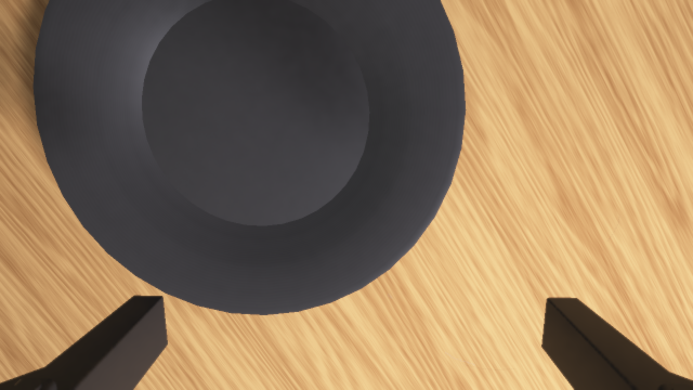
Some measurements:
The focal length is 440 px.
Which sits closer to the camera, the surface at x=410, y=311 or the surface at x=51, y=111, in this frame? surface at x=51, y=111
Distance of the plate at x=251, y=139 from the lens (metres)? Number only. 0.189
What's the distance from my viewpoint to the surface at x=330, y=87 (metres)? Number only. 0.183
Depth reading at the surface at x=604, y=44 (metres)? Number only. 0.181
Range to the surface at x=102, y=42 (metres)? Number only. 0.174
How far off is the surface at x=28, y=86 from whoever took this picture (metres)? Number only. 0.190
